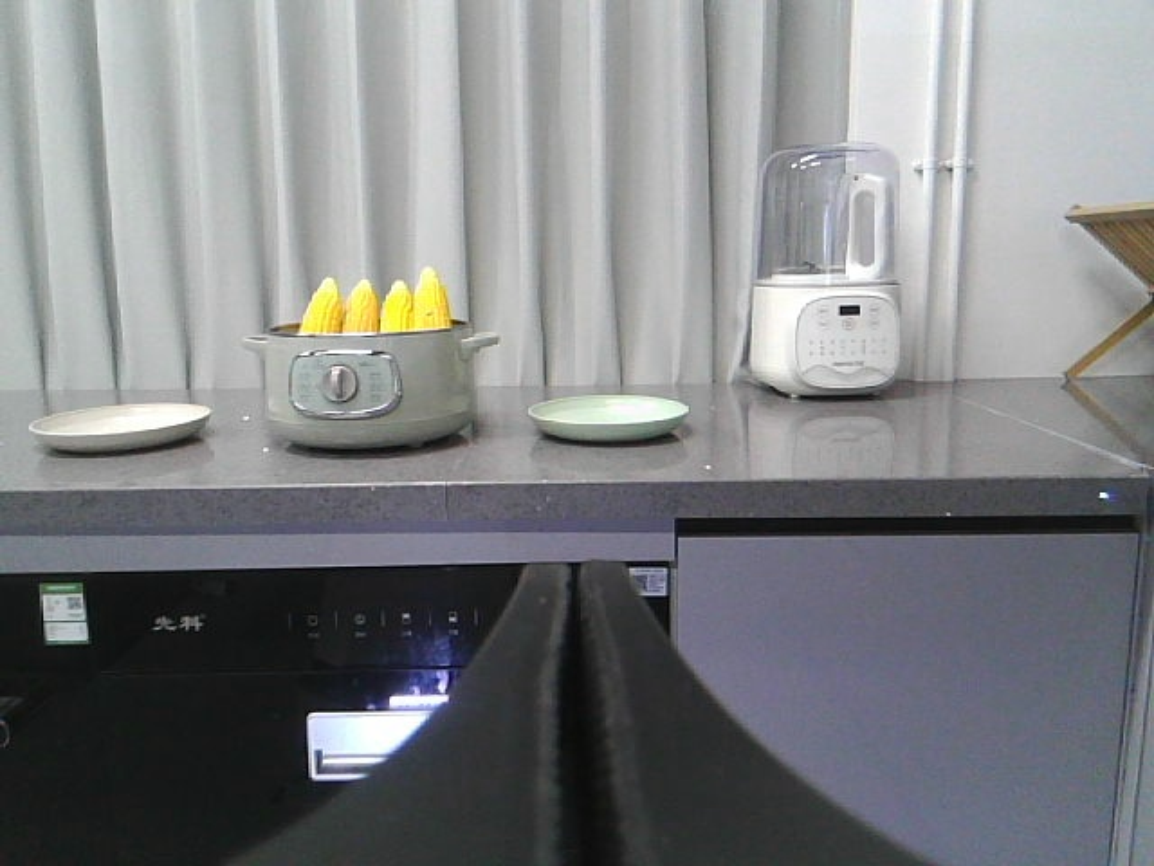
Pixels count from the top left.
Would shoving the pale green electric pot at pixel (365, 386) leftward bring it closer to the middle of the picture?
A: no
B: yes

A: no

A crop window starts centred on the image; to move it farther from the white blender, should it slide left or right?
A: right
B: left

B: left

